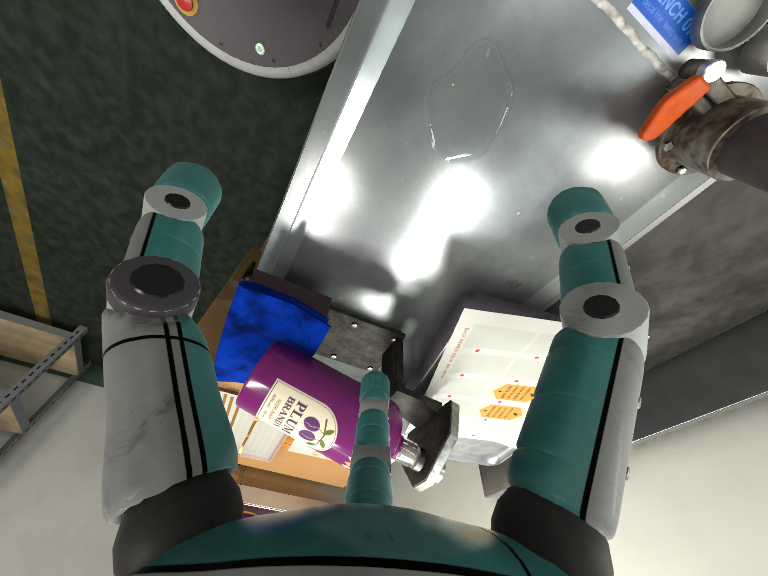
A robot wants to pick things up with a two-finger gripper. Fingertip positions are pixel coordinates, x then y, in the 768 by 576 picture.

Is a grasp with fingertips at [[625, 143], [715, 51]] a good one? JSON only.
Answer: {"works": true}

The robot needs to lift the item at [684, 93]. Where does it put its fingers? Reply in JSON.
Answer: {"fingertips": [[614, 144], [724, 45]]}

